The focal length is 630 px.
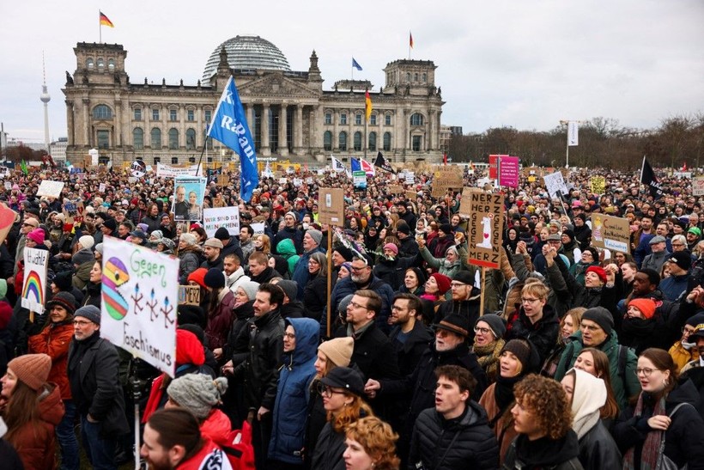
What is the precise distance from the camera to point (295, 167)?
56875mm

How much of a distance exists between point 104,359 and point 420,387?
2610 millimetres

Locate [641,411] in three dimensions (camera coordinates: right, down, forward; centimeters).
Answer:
(198, 120, 432)

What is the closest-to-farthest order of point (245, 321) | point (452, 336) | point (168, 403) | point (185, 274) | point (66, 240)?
point (168, 403)
point (452, 336)
point (245, 321)
point (185, 274)
point (66, 240)

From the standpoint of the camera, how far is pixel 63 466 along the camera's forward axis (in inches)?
230

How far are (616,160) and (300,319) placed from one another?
7010 centimetres

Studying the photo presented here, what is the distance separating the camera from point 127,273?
430cm

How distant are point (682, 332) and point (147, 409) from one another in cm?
461

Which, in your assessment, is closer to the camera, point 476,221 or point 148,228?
point 476,221

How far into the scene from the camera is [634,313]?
19.6ft

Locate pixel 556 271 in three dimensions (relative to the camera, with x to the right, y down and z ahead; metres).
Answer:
(2.35, 0.42, 7.26)

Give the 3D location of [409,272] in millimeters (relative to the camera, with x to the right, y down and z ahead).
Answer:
(696, 461, 7711)

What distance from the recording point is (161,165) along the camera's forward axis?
22.8m

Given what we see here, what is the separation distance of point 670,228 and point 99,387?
10.6 meters

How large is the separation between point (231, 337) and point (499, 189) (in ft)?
50.0

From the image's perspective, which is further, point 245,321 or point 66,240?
point 66,240

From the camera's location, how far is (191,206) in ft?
41.3

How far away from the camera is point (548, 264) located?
7262mm

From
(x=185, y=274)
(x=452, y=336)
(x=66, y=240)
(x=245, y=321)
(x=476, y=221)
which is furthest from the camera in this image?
(x=66, y=240)

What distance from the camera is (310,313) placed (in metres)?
7.86

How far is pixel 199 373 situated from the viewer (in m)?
4.41

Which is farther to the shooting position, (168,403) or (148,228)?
(148,228)

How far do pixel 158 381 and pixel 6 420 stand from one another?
1.04 m
